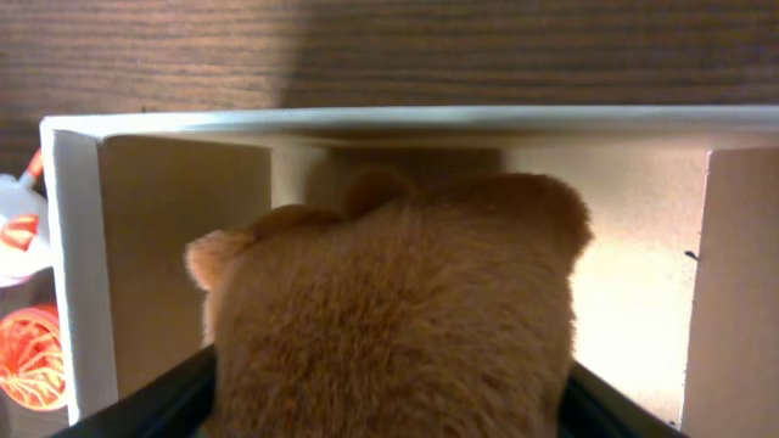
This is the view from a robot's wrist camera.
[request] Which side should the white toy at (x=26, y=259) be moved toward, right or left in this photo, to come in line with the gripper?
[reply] right
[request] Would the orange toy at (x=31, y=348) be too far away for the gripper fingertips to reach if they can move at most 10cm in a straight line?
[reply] yes
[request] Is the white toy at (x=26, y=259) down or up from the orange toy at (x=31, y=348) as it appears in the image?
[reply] up
